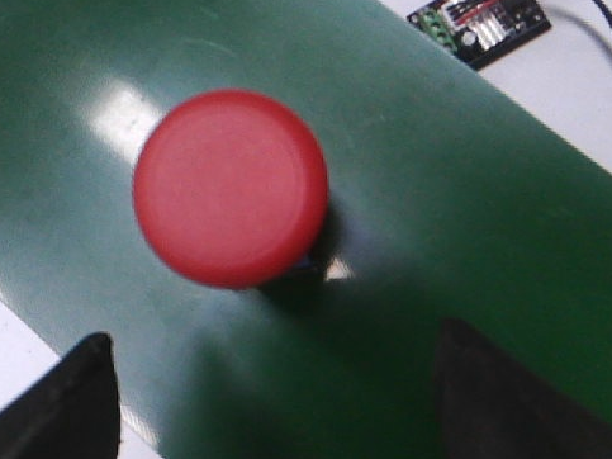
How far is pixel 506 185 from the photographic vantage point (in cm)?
18.8

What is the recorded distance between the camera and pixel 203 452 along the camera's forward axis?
0.602 ft

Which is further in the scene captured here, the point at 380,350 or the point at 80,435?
the point at 380,350

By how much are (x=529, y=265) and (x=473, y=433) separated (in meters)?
0.096

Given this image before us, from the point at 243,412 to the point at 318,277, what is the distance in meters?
0.045

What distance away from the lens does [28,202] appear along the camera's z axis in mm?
194

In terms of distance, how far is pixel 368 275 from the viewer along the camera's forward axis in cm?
18.7

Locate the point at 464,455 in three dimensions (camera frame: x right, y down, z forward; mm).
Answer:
(25, 36, 104)

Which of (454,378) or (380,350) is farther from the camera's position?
(380,350)

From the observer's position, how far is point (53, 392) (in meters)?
0.089

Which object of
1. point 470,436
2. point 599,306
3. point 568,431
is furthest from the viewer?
point 599,306

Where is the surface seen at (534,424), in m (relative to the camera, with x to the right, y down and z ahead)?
(0.028, 0.024, 0.081)

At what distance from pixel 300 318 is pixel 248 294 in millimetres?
17

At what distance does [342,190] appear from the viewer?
0.190 m

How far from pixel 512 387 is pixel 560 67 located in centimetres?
20.6

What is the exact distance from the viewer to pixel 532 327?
184 mm

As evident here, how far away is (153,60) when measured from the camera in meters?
0.197
